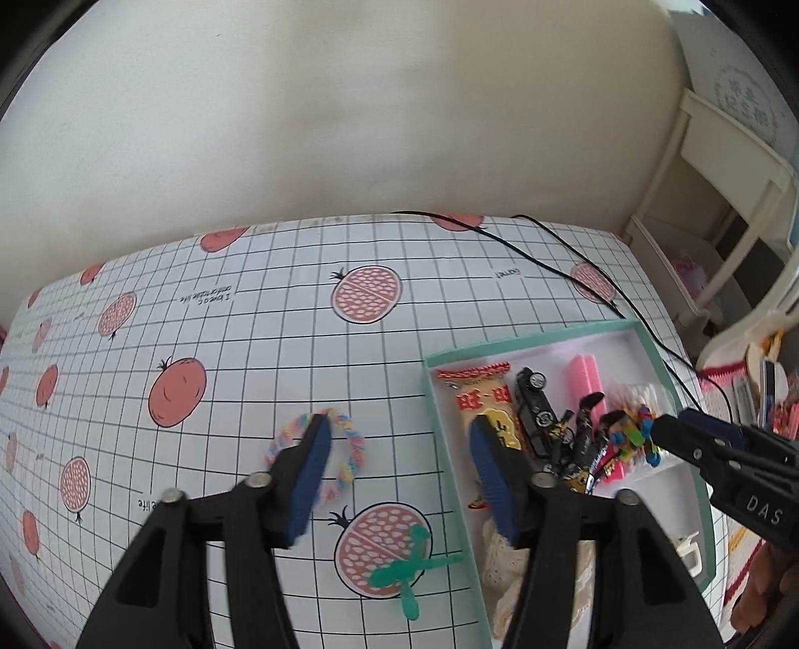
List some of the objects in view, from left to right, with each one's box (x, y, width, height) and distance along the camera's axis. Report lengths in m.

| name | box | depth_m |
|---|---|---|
| colorful beaded toy | [266, 408, 99, 96] | 0.196 |
| green dragonfly toy | [368, 524, 95, 97] | 0.156 |
| red and yellow snack packet | [436, 362, 87, 89] | 0.200 |
| beige cloth | [481, 519, 114, 121] | 0.135 |
| black toy car | [515, 367, 44, 92] | 0.185 |
| pink plastic block | [568, 354, 40, 70] | 0.210 |

